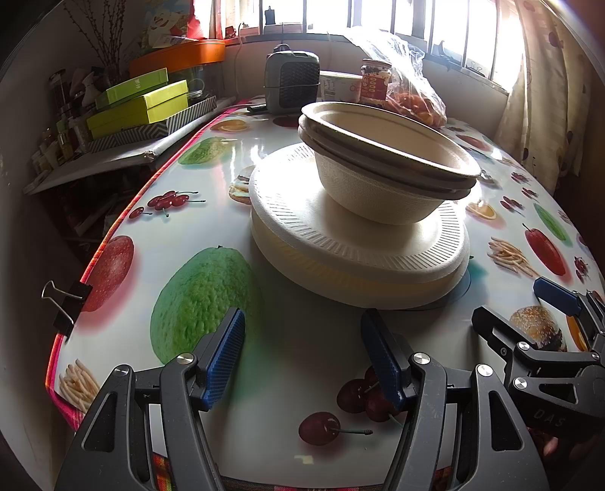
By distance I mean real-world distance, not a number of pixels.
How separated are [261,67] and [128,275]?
2.429ft

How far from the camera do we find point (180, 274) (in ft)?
0.471

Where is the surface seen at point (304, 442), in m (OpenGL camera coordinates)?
(0.002, -0.086, -0.080)

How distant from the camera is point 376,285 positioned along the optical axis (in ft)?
0.371

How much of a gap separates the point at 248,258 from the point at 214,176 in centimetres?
12.6

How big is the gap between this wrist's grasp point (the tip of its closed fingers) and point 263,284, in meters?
0.029

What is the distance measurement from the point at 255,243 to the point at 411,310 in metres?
0.114

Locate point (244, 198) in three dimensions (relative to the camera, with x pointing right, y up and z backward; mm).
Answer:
(-51, 49, -200)

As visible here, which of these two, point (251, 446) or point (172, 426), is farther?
point (251, 446)

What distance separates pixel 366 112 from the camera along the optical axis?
0.173 meters

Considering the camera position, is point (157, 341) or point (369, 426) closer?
point (369, 426)

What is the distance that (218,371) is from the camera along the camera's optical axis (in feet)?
0.253

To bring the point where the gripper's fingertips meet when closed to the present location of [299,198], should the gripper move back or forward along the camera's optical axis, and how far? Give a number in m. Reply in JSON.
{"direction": "forward", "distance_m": 0.033}

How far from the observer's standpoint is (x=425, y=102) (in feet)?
1.307

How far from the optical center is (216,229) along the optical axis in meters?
0.173

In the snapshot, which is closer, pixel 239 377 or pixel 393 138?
pixel 239 377

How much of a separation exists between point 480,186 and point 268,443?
0.363 metres

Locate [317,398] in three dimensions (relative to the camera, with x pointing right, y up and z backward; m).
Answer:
(0.008, -0.069, -0.095)

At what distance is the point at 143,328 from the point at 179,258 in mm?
58

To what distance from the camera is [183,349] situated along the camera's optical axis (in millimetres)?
109

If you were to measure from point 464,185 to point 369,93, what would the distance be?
0.426 metres

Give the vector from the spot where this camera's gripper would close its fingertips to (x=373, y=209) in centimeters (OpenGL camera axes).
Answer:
(4.3, 6.2, -0.3)

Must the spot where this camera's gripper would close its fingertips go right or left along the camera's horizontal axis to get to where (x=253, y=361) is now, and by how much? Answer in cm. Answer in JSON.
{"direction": "left", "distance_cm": 2.4}

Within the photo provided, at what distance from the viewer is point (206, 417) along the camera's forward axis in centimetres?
8.5

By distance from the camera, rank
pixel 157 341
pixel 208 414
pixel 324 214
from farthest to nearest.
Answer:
pixel 324 214 → pixel 157 341 → pixel 208 414

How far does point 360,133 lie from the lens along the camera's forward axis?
0.175 metres

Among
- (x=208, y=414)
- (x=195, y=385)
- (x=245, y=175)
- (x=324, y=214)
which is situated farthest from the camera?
(x=245, y=175)
